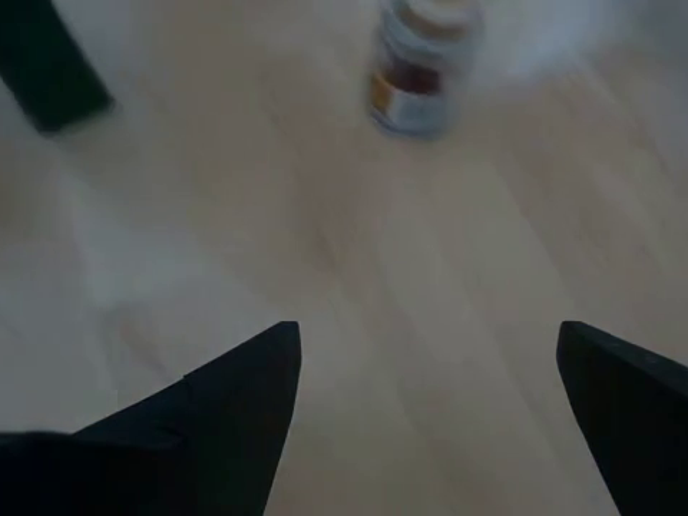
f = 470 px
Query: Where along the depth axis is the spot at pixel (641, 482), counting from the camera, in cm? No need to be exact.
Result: 7 centimeters
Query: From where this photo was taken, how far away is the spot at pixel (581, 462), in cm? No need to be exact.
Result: 16 centimeters
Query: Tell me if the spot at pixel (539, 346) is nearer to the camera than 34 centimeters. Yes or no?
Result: Yes
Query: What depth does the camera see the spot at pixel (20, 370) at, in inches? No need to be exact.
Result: 6 inches
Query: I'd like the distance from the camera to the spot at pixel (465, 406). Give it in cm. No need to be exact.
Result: 17 centimeters
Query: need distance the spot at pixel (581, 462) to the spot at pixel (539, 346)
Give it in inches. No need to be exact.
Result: 2 inches
